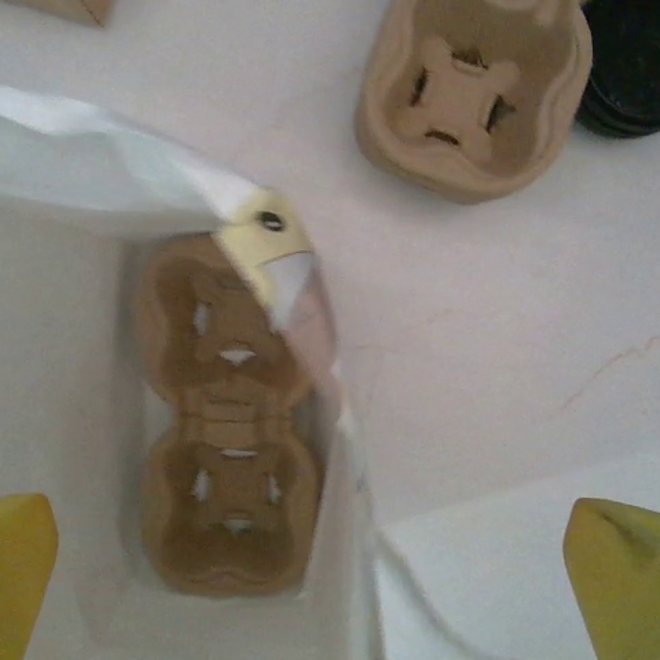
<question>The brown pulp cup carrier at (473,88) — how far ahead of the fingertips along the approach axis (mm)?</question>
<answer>267 millimetres or so.</answer>
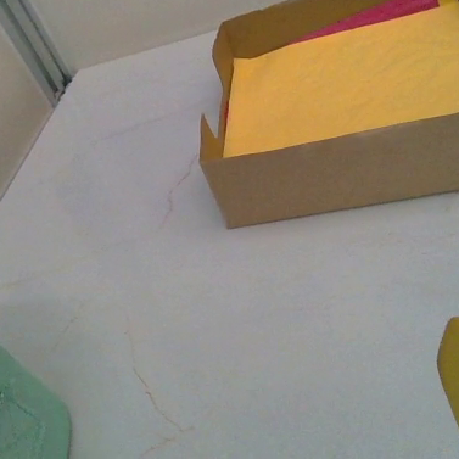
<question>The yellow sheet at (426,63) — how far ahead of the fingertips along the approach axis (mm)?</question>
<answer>284 millimetres or so.</answer>
